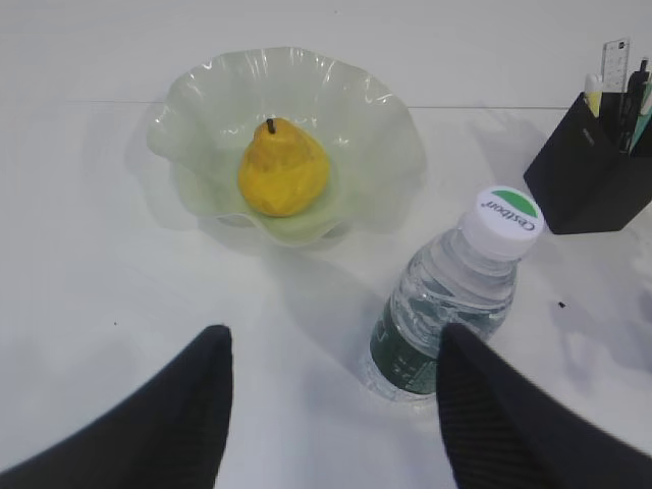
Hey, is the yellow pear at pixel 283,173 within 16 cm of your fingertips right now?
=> No.
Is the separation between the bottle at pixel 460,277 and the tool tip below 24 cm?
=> Yes.
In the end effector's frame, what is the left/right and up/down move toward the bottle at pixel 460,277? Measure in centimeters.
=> Right by 6.1 cm / down by 3.2 cm.
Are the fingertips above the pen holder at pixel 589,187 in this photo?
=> No.
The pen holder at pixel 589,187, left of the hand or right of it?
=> Right.
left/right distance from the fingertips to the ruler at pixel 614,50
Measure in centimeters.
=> Right by 22.4 cm.
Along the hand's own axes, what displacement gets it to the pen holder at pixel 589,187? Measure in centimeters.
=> Right by 20.7 cm / down by 4.0 cm / forward by 29.4 cm.
